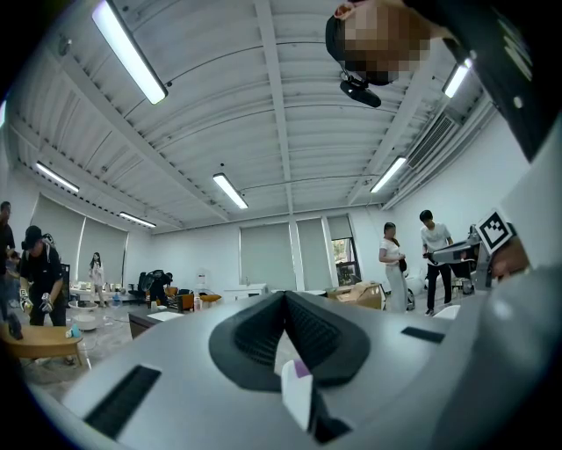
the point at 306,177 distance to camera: 263 cm
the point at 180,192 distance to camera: 248 cm
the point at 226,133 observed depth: 148 cm
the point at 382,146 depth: 170 cm
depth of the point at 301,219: 398 cm
